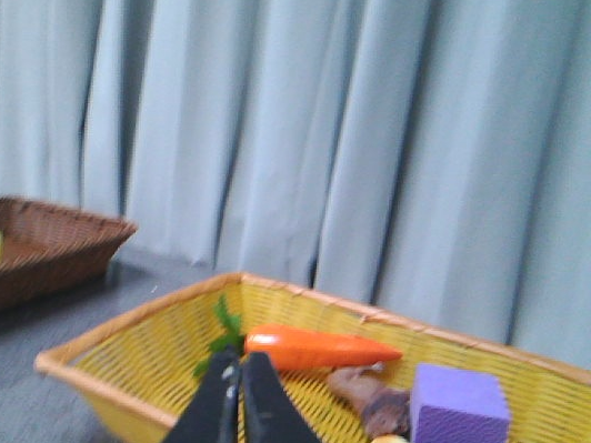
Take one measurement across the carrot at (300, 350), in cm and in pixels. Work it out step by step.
True span: about 12.7 cm
Edges: (244, 342), (384, 362)
Span in the image = sqrt((384 - 244)^2 + (362 - 342)^2) = 141 px
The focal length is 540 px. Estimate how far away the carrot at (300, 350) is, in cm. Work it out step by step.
Depth = focal length * true span / span in the image = 540 * 12.7 / 141 = 48.6 cm
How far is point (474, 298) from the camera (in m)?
0.637
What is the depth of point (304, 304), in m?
0.556
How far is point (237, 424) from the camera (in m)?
0.088
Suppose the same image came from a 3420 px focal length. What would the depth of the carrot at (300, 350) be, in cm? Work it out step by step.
Depth = focal length * true span / span in the image = 3420 * 12.7 / 141 = 308.0 cm
